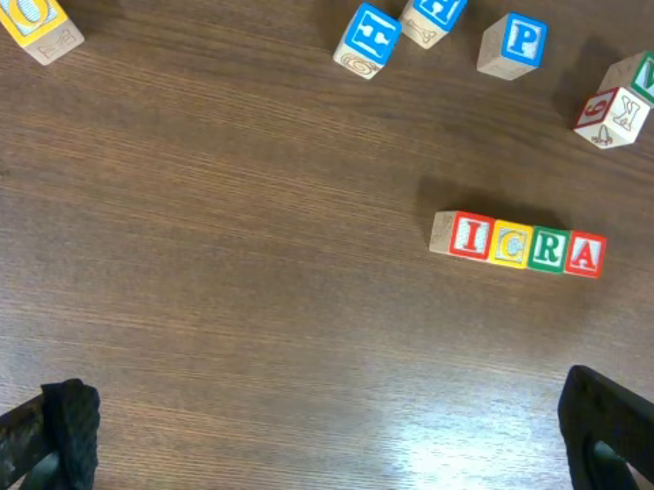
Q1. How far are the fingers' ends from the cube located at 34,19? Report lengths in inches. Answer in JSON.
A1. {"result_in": 10.4}

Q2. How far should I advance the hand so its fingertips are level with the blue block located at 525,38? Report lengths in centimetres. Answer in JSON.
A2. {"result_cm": 25.8}

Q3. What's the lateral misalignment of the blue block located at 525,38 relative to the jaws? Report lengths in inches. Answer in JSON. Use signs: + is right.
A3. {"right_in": 5.6}

